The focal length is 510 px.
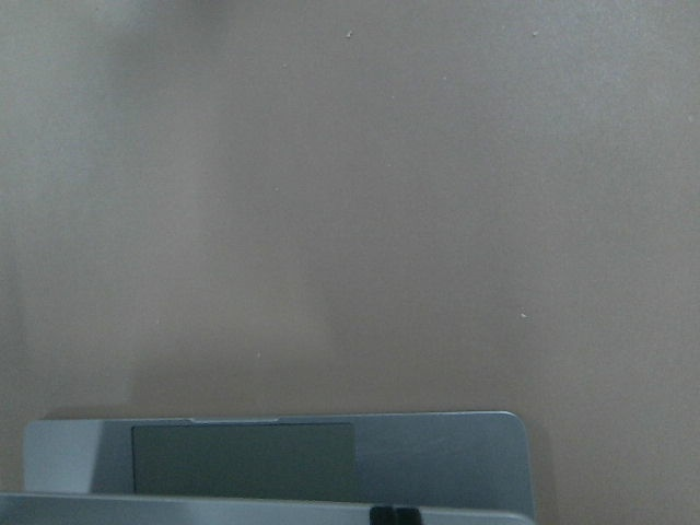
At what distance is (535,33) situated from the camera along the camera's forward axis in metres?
0.25

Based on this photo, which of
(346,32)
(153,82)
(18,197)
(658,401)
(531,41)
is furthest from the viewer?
(18,197)

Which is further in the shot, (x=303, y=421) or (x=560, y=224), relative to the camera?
(x=303, y=421)

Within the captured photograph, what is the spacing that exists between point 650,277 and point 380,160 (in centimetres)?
14.3

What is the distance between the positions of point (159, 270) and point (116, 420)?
0.305ft

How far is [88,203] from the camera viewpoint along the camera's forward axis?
0.33 m

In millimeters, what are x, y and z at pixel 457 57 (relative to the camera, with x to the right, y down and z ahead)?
(55, -106, 263)

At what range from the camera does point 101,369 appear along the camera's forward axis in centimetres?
31.4

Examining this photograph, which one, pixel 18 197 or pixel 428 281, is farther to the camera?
pixel 18 197

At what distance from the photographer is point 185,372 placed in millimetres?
297

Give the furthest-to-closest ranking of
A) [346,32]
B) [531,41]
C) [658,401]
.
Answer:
[346,32] → [531,41] → [658,401]

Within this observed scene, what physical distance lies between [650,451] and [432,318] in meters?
0.11

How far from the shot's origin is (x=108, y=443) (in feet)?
0.99

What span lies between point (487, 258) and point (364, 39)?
0.14 metres

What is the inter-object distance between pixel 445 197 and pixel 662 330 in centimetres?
11.8

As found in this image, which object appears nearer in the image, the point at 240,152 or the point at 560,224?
the point at 560,224

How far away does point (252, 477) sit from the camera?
0.28m

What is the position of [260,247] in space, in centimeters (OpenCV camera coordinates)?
(-5.2, -0.8, 28.9)

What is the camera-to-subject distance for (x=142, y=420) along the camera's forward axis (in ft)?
0.98

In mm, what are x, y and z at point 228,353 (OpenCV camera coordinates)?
(-71, 53, 290)

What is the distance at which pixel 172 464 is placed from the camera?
0.953 feet

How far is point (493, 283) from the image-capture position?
0.25 metres

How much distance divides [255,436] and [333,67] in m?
0.21
